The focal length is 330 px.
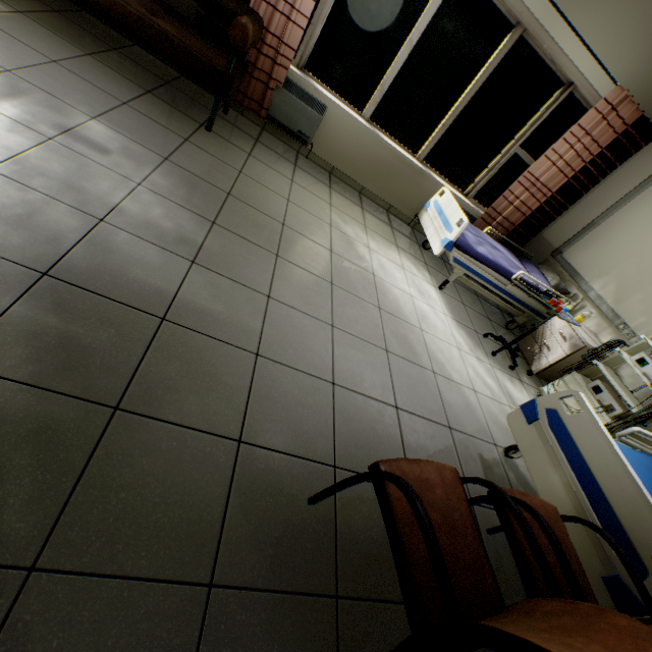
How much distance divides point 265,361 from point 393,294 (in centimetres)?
180

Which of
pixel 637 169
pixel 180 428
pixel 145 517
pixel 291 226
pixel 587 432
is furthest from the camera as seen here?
pixel 637 169

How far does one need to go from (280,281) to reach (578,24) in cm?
427

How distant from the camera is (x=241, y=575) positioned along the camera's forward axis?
1142 mm

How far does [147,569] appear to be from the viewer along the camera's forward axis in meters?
1.02

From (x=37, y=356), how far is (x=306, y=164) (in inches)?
148

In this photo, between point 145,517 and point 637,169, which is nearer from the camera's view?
point 145,517

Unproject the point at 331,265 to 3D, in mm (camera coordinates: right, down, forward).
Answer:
(50, -536, 2883)

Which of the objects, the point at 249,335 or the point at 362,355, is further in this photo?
the point at 362,355

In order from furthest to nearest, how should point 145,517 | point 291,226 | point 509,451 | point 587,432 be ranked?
1. point 291,226
2. point 509,451
3. point 587,432
4. point 145,517

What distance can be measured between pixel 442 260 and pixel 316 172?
7.25 feet

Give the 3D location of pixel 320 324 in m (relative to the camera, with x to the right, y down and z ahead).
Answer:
(-0.04, -0.01, 2.27)

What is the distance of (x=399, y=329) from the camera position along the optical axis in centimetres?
284

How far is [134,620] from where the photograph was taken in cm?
94

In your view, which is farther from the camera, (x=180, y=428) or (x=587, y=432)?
(x=587, y=432)

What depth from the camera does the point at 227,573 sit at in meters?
1.12

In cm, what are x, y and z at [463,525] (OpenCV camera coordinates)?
(51, 75, 122)

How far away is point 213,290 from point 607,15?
490 centimetres

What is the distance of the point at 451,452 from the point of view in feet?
7.18

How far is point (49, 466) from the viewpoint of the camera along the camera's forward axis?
3.42 feet

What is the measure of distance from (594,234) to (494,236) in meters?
1.20

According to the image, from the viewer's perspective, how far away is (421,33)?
358 cm

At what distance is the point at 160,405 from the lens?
4.41 ft
